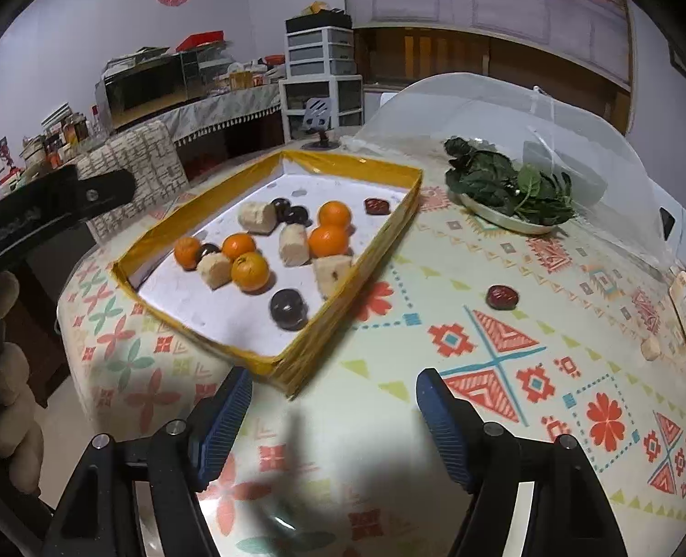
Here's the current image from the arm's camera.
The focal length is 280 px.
Tell me if the tablecloth at (x=498, y=237) is nearer to the camera than 180 millimetres.
Nope.
What's the z-distance of point (x=315, y=508) from the camera in mm? Reply in plain English.
In this image, the depth of point (x=315, y=508) is roughly 114 millimetres.
Depth to point (x=246, y=237), please. [mm] Reply in plain English.
Looking through the camera, point (x=246, y=237) is about 253 millimetres away.
Does point (x=284, y=418) appear closer to the camera than point (x=453, y=223) in this picture?
Yep.
How far away from the viewer does point (x=133, y=108) sit in mm? Reply in plain English.
In this image, the depth of point (x=133, y=108) is roughly 801 millimetres.
Is it point (x=389, y=421) or point (x=423, y=382) that's farther from the camera? Reply in plain English.
From the camera's viewpoint, the farther of point (x=389, y=421) and point (x=423, y=382) is point (x=389, y=421).
